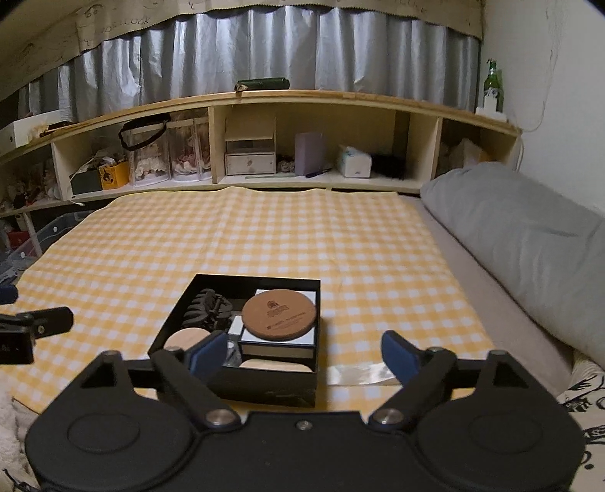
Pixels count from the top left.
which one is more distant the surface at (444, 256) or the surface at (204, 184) the surface at (204, 184)
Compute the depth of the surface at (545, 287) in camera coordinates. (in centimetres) 36.1cm
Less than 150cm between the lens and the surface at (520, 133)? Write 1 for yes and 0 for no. 1
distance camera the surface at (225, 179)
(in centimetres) 88.4cm
